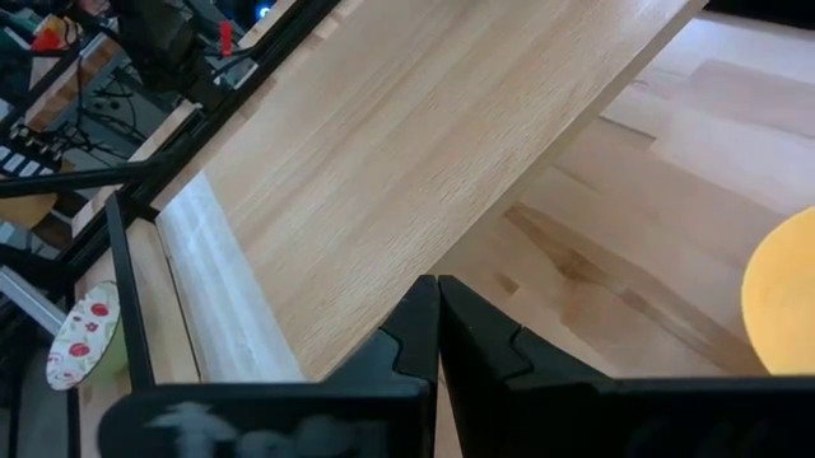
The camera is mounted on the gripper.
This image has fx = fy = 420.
range to the wooden board at pixel 437,102 - 21 cm
the yellow bowl at pixel 779,275 lateral displacement - Right 18 cm
gripper advance to level with the yellow bowl at pixel 779,275 - 9 cm
